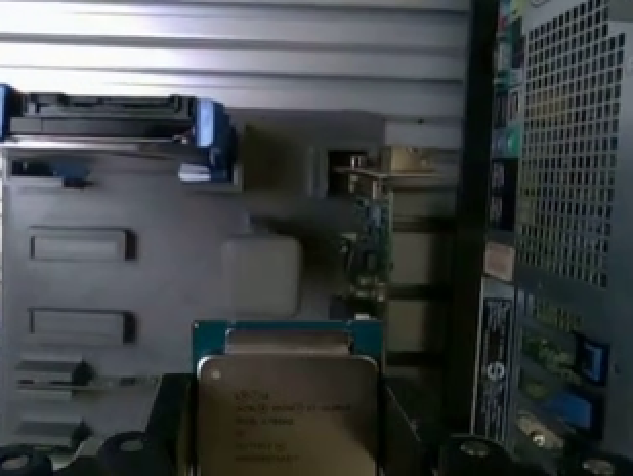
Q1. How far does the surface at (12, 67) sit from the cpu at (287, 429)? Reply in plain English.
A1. The distance from the cpu at (287, 429) to the surface at (12, 67) is 12.1 inches.

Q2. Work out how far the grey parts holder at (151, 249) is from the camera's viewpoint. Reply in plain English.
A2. From where the picture was taken, the grey parts holder at (151, 249) is about 14.4 inches away.

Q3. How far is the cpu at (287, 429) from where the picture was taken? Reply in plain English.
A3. The z-distance from the camera to the cpu at (287, 429) is 5.6 inches.

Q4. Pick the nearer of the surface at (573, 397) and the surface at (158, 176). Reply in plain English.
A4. When the surface at (573, 397) and the surface at (158, 176) are compared by distance to the camera, the closer is the surface at (573, 397).

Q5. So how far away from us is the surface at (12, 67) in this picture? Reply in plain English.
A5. The surface at (12, 67) appears at a camera distance of 14.1 inches.

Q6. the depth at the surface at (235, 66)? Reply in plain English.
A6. The surface at (235, 66) is at a depth of 14.6 inches.

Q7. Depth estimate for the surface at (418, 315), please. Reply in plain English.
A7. Along the camera's viewing axis, the surface at (418, 315) is 15.5 inches out.

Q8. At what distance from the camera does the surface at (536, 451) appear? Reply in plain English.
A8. In this image, the depth of the surface at (536, 451) is roughly 13.9 inches.

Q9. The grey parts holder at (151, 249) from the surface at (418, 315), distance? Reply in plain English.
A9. The direct distance between the grey parts holder at (151, 249) and the surface at (418, 315) works out to 6.2 inches.

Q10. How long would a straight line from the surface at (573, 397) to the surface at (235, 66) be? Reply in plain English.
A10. The direct distance between the surface at (573, 397) and the surface at (235, 66) works out to 9.3 inches.

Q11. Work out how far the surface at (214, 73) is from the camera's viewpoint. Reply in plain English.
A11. The range from the camera to the surface at (214, 73) is 14.6 inches.

